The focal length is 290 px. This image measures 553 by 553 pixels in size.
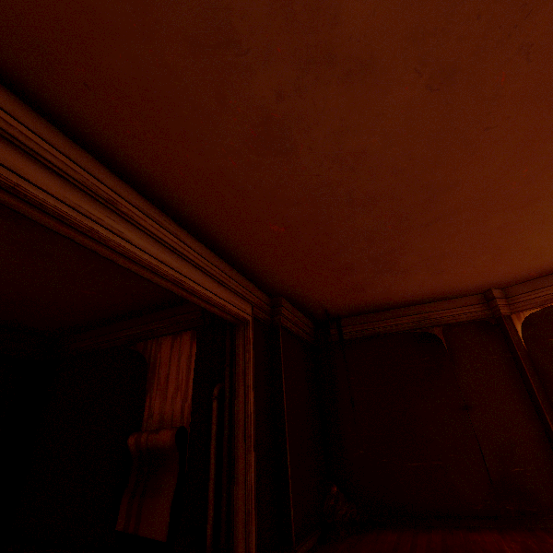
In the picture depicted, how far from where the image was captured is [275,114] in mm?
2498

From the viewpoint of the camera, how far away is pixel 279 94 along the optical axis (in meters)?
2.35

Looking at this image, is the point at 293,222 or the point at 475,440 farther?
the point at 475,440

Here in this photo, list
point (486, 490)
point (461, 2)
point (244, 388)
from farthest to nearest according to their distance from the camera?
point (486, 490), point (244, 388), point (461, 2)

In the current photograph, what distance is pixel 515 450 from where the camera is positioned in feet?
16.2

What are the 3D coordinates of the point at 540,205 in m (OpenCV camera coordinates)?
(3.35, -0.91, 3.71)

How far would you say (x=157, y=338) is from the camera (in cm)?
582

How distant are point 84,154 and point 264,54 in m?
1.81

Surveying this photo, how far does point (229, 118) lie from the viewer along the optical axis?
251 centimetres

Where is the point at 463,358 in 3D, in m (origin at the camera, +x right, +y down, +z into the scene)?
(3.70, 1.64, 5.79)

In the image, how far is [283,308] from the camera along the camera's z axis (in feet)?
18.3

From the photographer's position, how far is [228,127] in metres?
2.58

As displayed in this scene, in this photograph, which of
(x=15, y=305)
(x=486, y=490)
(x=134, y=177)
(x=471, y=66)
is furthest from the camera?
(x=15, y=305)

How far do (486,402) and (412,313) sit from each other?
2.03 metres

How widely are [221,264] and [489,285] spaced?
522cm

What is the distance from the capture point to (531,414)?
507 cm

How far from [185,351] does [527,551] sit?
18.2 ft

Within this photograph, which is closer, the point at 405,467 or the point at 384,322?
the point at 405,467

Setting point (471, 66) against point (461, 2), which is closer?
point (461, 2)

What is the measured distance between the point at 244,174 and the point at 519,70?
7.90 ft

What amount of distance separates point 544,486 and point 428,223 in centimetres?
471

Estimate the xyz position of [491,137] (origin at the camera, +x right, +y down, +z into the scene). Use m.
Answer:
(2.06, -1.32, 2.80)

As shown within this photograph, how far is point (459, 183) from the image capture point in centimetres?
331
